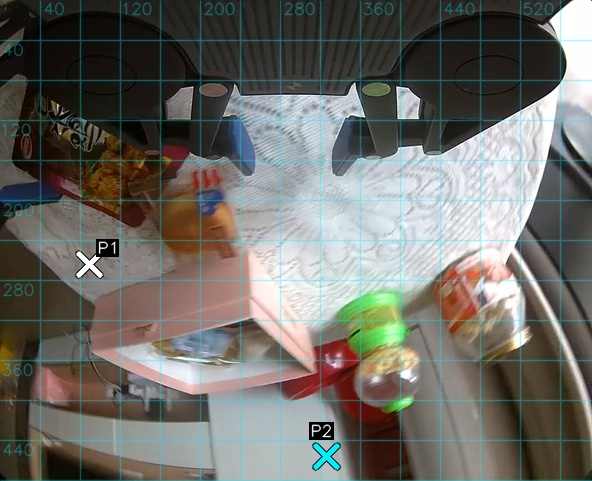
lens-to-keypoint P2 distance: 0.654 metres
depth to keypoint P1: 0.211 metres
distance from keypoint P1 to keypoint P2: 0.839 metres
